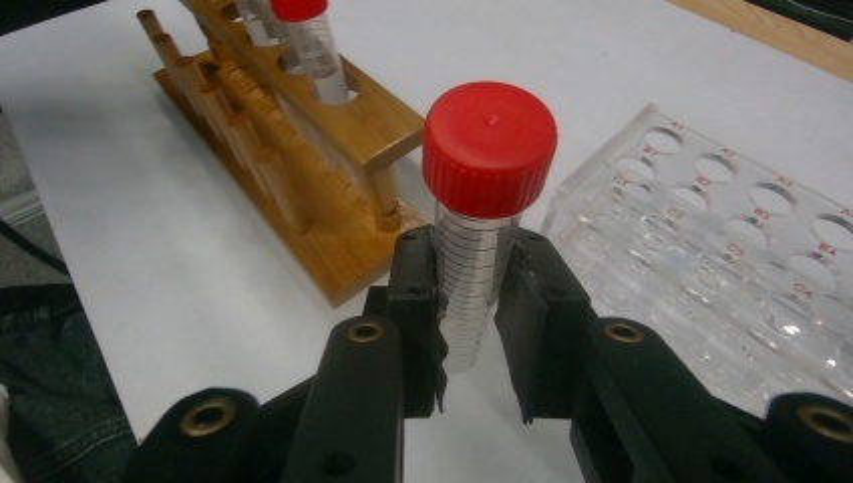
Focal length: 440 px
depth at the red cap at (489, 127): 6.3 cm
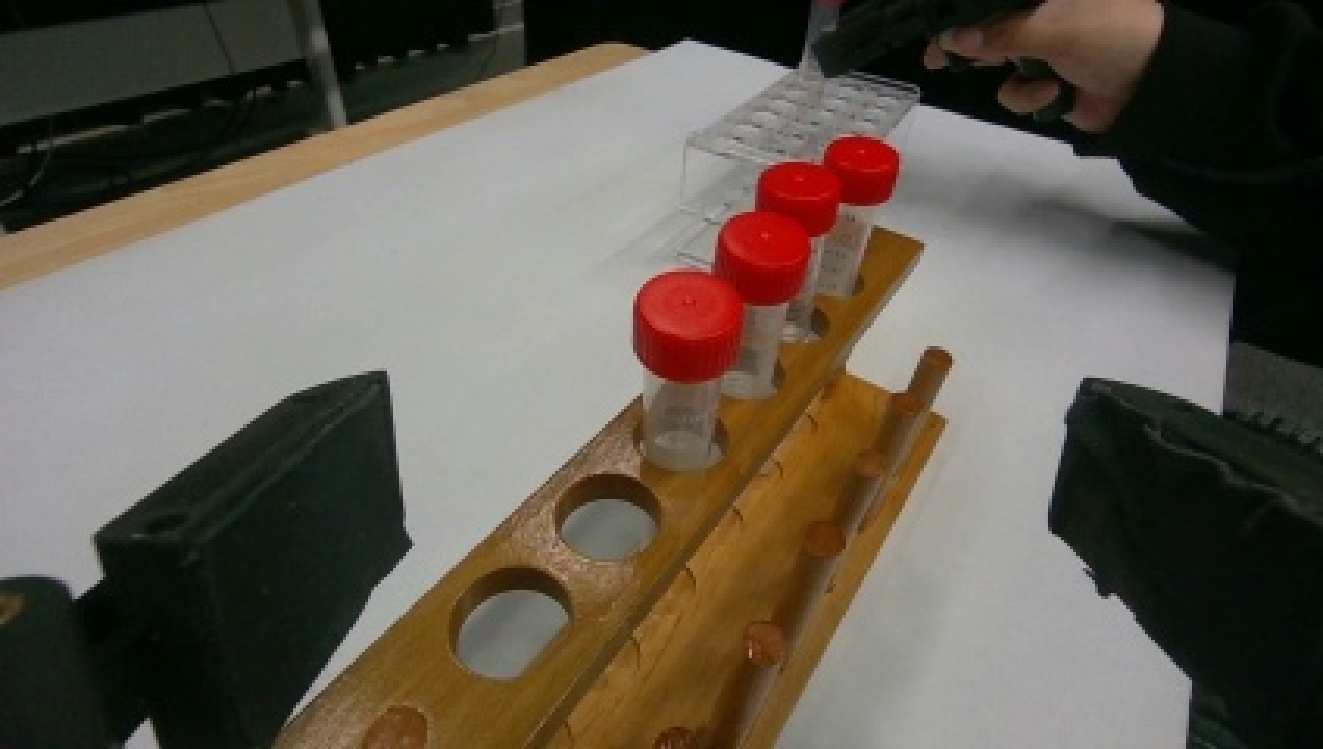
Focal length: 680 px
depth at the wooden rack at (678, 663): 19.4 cm
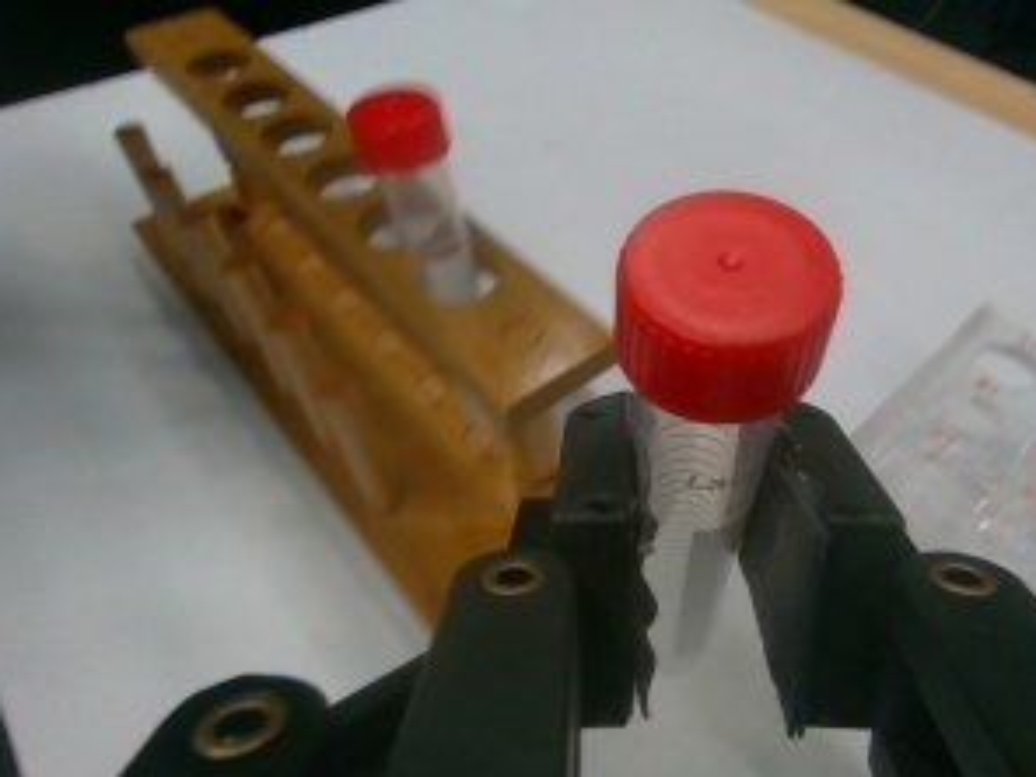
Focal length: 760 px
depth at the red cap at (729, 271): 5.6 cm
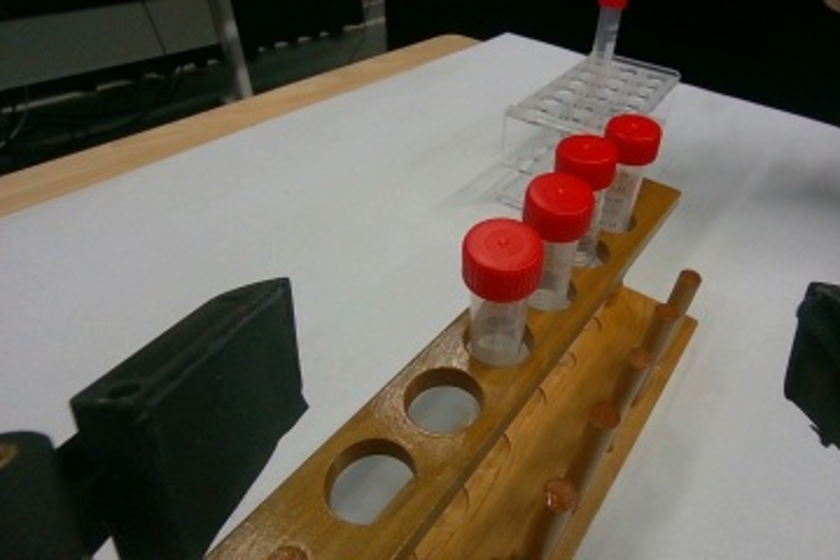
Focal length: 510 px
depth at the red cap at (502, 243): 12.8 cm
